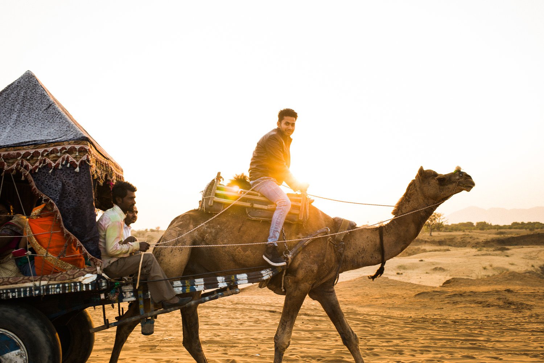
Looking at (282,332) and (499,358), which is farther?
(499,358)

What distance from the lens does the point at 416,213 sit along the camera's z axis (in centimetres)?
654

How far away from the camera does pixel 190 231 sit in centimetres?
585

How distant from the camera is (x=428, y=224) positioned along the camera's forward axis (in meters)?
46.6

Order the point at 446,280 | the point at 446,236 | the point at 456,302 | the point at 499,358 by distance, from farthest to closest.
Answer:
the point at 446,236
the point at 446,280
the point at 456,302
the point at 499,358

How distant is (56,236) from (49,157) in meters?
0.92

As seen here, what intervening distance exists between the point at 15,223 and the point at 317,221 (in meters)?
3.97

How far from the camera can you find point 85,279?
4.81m

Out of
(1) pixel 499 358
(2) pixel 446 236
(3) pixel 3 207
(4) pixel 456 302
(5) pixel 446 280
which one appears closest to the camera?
(3) pixel 3 207

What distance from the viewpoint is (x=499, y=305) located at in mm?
13711

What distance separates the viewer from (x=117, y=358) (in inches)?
221

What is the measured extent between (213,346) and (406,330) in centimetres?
458

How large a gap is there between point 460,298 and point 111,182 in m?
13.8

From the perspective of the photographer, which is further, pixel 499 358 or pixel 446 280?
pixel 446 280

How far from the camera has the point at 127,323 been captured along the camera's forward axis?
5.71 meters

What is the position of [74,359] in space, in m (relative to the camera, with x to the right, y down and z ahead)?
(-2.75, 2.47, 5.89)

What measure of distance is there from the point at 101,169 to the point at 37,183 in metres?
0.82

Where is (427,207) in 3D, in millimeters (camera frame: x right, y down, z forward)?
(2383, 394, 6477)

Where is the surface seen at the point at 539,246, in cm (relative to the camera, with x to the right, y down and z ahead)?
(1946, 470, 3084)

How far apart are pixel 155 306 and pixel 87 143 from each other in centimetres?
222

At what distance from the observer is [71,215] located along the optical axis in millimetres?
4789

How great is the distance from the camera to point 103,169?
5.55 metres
